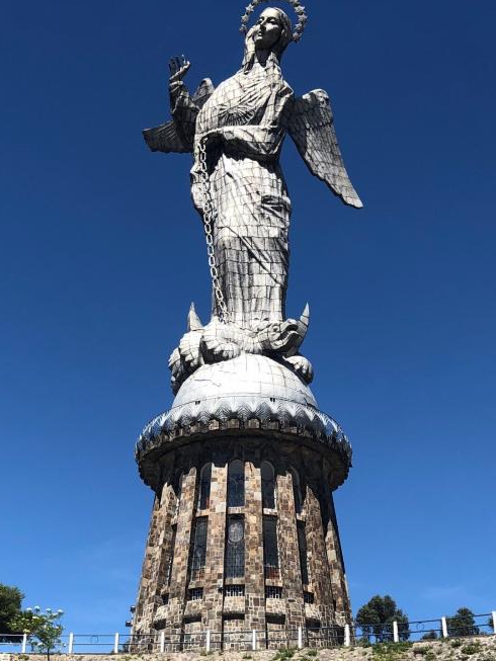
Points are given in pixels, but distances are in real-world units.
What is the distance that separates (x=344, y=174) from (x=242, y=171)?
20.8 feet

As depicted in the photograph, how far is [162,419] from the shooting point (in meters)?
45.3

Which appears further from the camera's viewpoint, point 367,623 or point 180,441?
point 367,623

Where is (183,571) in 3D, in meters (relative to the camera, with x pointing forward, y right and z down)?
(42.24, -2.91, 10.89)

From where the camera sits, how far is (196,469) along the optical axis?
147ft

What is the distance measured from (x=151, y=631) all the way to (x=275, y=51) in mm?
32050

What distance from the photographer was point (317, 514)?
45.1m

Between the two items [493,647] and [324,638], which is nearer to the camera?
[493,647]

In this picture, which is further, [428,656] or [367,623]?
[367,623]

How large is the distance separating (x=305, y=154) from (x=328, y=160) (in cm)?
133

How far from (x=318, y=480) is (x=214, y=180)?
1692 centimetres

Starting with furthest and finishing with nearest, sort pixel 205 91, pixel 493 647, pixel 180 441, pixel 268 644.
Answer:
pixel 205 91, pixel 180 441, pixel 268 644, pixel 493 647

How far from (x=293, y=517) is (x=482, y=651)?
14546 millimetres

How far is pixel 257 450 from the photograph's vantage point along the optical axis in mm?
44651

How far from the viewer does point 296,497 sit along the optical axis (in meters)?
44.7

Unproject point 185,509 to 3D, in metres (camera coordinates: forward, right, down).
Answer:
(43.87, -2.91, 8.37)

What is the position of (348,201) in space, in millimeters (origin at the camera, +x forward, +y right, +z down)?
(52477, 5474, -6945)

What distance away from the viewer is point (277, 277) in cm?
4869

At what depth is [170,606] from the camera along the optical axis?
4140cm

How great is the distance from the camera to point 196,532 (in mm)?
43746

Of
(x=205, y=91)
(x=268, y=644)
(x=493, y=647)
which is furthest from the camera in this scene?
(x=205, y=91)

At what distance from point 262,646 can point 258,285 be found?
18.6 meters

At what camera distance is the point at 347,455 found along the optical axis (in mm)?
46746
